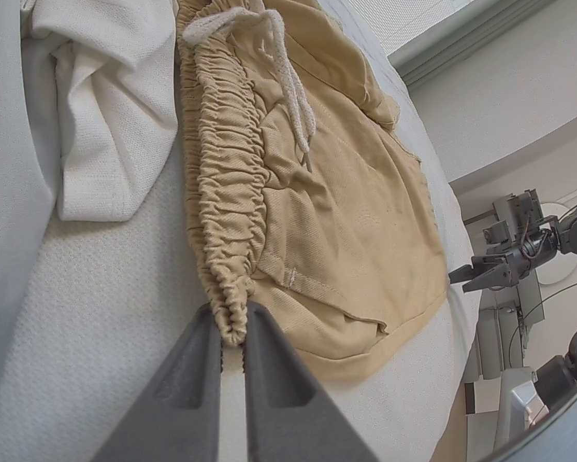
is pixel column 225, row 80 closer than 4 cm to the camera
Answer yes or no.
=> No
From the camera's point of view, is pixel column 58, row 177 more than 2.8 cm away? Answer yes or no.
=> Yes
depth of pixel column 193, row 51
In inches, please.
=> About 3.7 in.
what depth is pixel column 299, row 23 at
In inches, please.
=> I'd estimate 6.4 in.
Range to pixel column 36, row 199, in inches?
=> Roughly 2.0 in from the viewpoint.
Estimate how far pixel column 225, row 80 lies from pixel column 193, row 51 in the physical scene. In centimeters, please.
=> The distance is about 2.1 cm.
